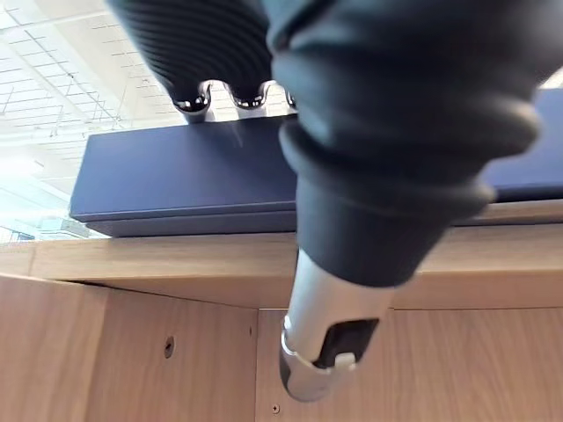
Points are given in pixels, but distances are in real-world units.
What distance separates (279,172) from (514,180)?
0.254ft

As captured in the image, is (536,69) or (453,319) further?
(453,319)

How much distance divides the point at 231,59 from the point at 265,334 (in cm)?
37.8

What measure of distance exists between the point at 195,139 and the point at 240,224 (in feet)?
0.129

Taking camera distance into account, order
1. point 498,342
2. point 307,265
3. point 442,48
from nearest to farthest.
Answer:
1. point 442,48
2. point 307,265
3. point 498,342

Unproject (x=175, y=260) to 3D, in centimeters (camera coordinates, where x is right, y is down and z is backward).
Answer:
(-4.4, 1.6, -10.4)

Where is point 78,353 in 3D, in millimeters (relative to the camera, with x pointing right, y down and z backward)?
(-82, 53, -104)

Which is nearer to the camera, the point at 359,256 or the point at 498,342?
the point at 359,256

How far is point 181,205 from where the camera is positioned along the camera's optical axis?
0.092m

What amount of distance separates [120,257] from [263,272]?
5.9 cm

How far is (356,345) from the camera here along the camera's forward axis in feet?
0.249

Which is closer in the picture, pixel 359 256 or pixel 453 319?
pixel 359 256

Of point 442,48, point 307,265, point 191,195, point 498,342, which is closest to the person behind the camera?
point 442,48

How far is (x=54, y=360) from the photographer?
0.099m

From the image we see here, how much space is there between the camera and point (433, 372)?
0.337m

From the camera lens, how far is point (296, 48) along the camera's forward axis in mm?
46

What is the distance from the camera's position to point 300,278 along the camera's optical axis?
7.1cm

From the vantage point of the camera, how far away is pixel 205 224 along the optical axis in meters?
0.096

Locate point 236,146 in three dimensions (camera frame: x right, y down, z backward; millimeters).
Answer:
(-20, -27, -100)

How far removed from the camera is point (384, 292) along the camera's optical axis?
6.5 centimetres

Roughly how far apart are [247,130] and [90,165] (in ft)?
0.203

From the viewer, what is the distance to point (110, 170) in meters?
0.101

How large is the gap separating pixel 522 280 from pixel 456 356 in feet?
1.012
